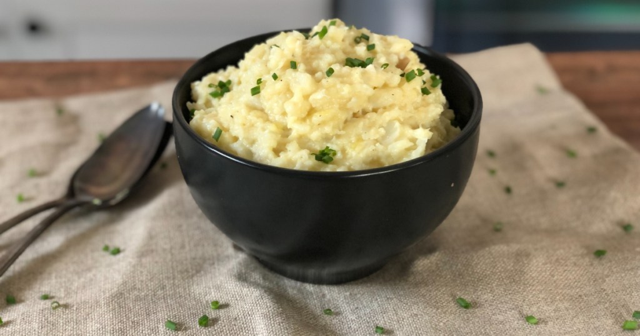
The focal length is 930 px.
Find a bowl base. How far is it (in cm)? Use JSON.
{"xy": [322, 274], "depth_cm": 44.9}
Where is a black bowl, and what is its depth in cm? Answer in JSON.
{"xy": [325, 202], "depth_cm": 39.5}
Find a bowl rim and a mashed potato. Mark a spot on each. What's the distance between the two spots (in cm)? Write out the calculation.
Bowl rim: pixel (330, 174), depth ≈ 38.7 cm
Mashed potato: pixel (325, 102), depth ≈ 40.8 cm
Offset across the image ≈ 3.1 cm
Depth offset = 40.8 - 38.7 = 2.1 cm
Total distance = √(offset across the image² + depth offset²) = √(3.1² + 2.1²) = 3.7 cm
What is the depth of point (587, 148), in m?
0.574
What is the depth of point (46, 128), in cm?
59.6
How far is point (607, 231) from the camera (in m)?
0.502
